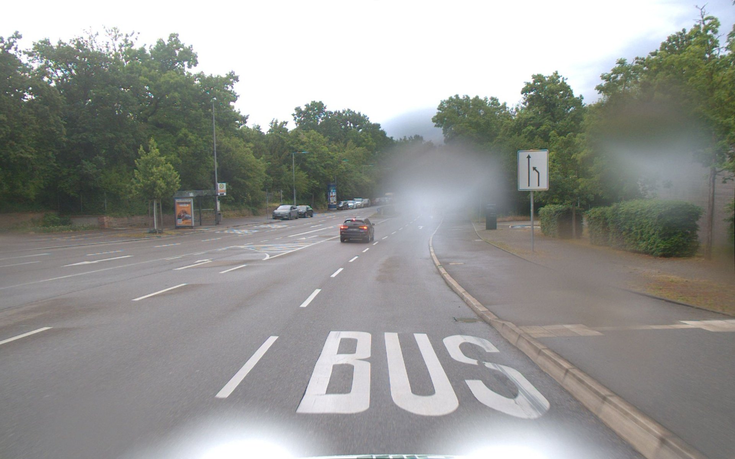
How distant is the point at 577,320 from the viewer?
902 cm

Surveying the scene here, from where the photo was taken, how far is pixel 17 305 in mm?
11273

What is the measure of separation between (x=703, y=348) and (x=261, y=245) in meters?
28.5

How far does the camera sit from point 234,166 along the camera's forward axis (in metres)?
70.7

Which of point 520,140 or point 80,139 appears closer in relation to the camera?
point 80,139

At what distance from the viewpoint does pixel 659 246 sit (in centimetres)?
2072

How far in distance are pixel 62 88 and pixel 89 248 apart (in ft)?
77.8

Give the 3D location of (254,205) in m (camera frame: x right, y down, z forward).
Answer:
(-14.78, -2.37, 76.58)

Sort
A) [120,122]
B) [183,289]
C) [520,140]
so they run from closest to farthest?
[183,289], [120,122], [520,140]

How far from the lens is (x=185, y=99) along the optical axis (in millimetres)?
52765

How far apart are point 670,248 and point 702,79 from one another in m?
5.17

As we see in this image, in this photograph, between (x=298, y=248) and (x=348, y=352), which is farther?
(x=298, y=248)

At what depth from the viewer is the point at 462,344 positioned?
329 inches

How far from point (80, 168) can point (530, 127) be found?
4519 centimetres

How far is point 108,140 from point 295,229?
15832 millimetres

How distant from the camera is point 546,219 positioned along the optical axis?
3855 cm

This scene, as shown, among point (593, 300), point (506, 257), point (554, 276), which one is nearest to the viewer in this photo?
point (593, 300)

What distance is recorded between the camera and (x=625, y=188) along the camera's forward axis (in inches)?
990

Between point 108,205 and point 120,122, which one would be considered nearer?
point 108,205

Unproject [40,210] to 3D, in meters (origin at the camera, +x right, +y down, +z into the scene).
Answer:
(-24.25, -1.10, 45.04)

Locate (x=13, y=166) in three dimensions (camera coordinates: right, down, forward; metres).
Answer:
(-23.06, -3.63, 39.57)

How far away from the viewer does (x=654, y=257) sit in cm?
2080

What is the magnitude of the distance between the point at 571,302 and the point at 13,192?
130ft
